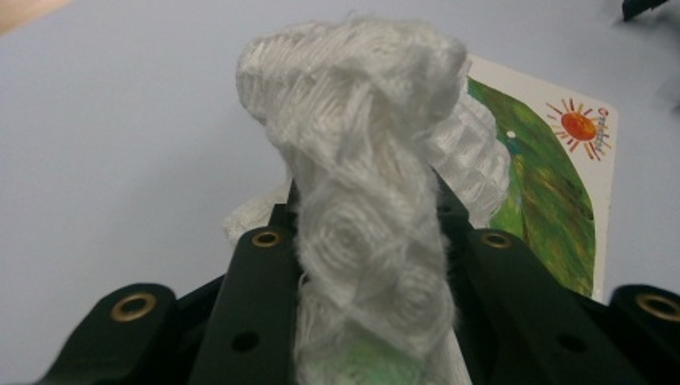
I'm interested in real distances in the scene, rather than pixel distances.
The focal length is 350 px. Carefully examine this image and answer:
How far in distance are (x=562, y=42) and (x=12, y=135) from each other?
1.309ft

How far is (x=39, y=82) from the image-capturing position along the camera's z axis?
0.238 meters

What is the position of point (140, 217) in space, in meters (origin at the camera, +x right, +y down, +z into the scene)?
(-0.114, 0.014, 0.197)

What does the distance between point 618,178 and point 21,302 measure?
34.8 cm

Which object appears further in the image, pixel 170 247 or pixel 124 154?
pixel 124 154

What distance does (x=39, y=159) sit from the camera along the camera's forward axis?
211 mm

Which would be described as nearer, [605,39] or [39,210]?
[39,210]

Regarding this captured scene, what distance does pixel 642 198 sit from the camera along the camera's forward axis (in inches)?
8.50

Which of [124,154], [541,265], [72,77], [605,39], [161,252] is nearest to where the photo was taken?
[541,265]

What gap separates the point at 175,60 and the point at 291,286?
9.68 inches

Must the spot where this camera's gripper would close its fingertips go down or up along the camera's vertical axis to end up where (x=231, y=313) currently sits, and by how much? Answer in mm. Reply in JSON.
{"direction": "down", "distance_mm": 18}

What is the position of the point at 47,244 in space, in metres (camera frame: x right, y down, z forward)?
(-0.160, 0.028, 0.188)

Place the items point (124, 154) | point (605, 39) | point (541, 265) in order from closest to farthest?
1. point (541, 265)
2. point (124, 154)
3. point (605, 39)

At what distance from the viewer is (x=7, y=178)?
204 mm

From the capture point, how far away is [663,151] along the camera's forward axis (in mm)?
233

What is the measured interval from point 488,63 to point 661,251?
0.163 metres

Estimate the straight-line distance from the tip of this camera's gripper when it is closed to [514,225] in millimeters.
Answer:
116

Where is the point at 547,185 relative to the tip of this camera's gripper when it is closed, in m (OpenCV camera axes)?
(0.112, -0.006, 0.091)

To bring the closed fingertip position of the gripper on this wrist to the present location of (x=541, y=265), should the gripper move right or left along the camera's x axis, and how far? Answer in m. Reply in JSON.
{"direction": "right", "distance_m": 0.031}

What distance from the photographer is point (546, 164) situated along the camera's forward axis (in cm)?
21.0

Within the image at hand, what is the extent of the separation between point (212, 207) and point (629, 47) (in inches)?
13.48

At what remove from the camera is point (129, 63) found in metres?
0.249

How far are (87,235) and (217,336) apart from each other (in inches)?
7.23

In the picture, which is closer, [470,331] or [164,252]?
[470,331]

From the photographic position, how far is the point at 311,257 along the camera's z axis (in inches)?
2.86

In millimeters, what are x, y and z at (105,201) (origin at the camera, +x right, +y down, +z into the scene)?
(-136, 5, 200)

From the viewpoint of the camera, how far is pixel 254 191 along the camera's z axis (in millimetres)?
207
